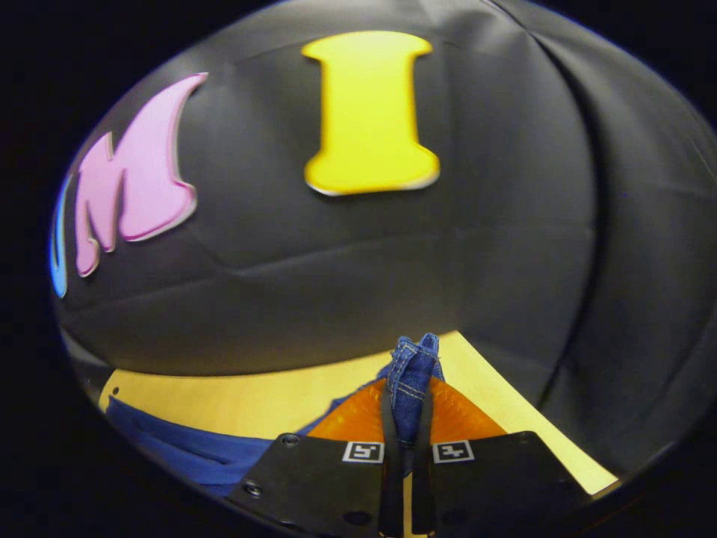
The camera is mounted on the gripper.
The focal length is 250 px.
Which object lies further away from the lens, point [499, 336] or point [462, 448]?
point [499, 336]
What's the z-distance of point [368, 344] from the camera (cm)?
44.4
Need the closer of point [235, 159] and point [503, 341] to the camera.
point [235, 159]
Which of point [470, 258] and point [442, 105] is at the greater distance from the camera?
point [470, 258]
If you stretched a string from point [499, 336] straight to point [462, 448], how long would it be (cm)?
53.3
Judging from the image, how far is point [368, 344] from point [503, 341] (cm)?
33.5
